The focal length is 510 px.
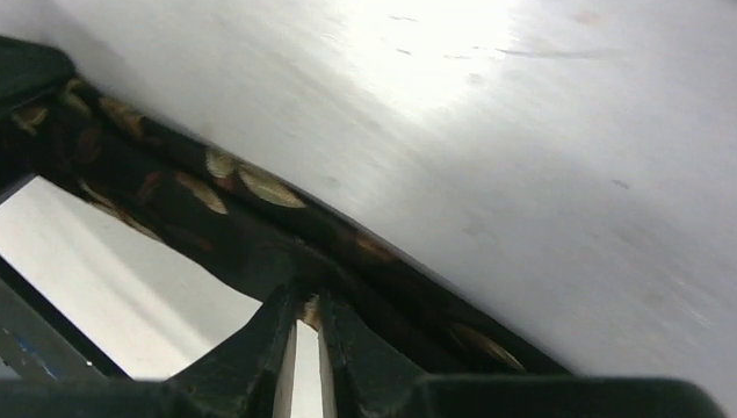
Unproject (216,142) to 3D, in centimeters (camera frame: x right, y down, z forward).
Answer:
(-4.6, -2.0, 14.8)

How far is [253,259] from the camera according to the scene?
0.148 meters

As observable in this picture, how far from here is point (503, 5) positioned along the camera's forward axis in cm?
9.7

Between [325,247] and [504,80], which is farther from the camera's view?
[325,247]

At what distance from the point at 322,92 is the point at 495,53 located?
1.64 inches

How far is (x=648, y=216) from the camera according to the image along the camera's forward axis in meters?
0.102

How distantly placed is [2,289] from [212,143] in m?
0.266

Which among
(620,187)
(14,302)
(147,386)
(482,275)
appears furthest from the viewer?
(14,302)

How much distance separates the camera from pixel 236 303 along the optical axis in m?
0.184

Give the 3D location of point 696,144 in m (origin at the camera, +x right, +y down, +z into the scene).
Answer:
(0.056, -0.011, 0.093)

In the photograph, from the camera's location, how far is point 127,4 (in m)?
0.139

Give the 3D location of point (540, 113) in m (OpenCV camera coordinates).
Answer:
(0.033, -0.018, 0.102)

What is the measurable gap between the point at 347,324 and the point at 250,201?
55 mm

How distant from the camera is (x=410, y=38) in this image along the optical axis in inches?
4.23

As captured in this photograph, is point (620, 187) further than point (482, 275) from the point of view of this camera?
No

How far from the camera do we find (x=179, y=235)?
156mm

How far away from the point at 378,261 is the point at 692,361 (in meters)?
0.072

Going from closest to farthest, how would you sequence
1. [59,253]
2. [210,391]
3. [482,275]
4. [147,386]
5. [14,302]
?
[147,386] → [210,391] → [482,275] → [59,253] → [14,302]

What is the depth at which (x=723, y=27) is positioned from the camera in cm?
8.4

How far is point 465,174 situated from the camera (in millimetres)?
116

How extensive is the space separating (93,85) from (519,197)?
14.1 centimetres

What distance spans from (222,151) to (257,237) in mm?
28

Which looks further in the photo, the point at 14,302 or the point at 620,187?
the point at 14,302
